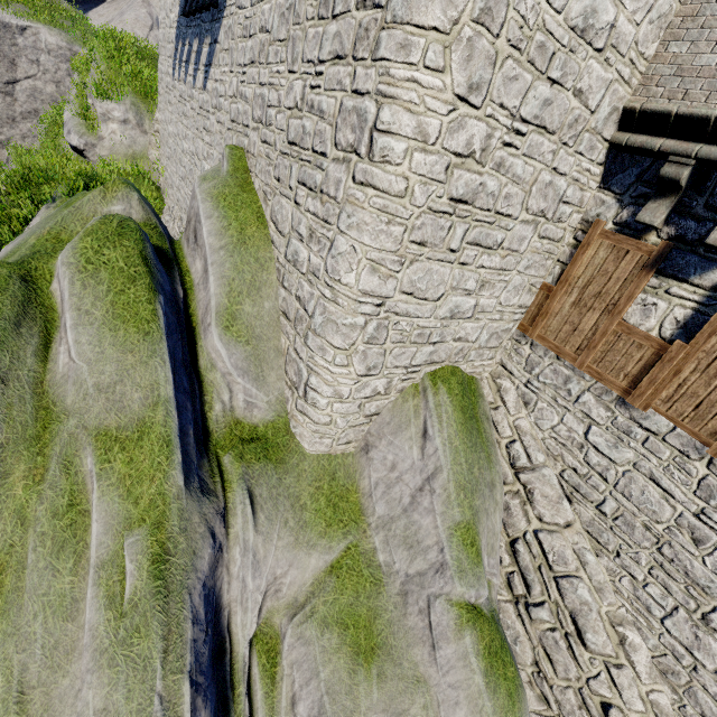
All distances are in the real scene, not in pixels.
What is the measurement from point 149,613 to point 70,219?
6.36 m

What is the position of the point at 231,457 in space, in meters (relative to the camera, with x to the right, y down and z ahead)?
(-1.99, 1.55, 5.61)

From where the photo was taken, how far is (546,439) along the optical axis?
6.76 m

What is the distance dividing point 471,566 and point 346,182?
5.77 meters

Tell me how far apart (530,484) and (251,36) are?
10.0m

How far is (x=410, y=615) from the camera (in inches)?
217

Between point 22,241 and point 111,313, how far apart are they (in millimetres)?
3253

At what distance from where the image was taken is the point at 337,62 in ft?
14.6

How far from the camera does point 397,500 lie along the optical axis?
20.0ft

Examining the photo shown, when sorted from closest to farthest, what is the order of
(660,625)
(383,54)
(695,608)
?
(383,54) < (695,608) < (660,625)

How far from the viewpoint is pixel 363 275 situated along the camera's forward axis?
4641mm

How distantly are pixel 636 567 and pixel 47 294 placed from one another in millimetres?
9976

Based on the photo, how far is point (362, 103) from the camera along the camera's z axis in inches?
161

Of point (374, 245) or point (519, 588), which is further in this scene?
point (519, 588)

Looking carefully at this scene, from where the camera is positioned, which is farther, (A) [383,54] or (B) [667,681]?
(B) [667,681]

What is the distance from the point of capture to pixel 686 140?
15.3 ft

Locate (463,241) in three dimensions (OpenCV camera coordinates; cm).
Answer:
(145, -162, 497)

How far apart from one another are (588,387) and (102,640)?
7.46m

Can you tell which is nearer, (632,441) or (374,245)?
(374,245)

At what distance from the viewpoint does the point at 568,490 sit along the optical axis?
6.48 metres

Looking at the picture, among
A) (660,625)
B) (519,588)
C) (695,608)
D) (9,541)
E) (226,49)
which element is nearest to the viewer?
(9,541)

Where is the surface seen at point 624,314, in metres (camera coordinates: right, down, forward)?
(4.17, -0.69, 5.61)

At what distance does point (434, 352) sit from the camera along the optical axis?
20.2 ft
